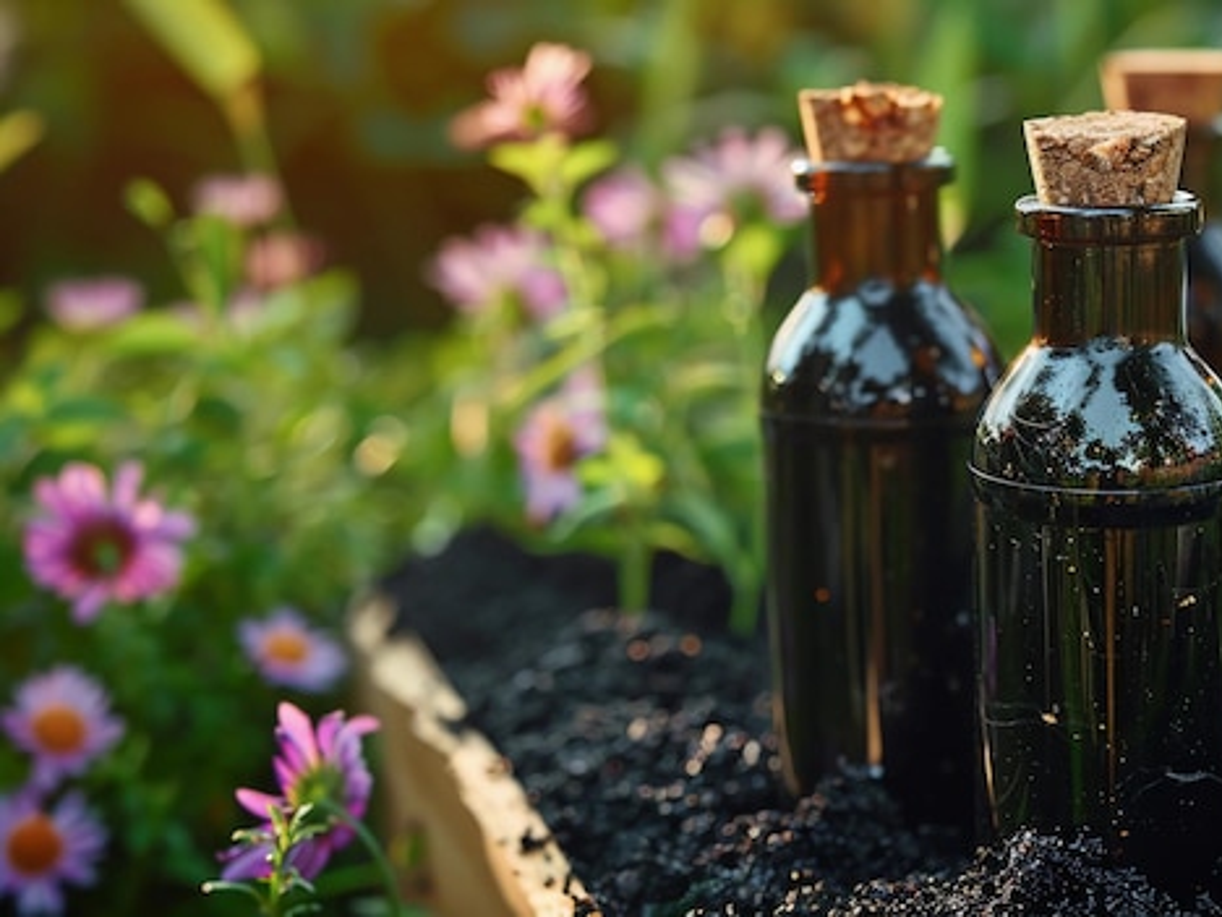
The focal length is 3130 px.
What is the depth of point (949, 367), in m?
0.728
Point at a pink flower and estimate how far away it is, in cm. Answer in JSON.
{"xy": [314, 785], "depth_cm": 73.2}
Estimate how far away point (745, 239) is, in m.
0.963
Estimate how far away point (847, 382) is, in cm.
72.6
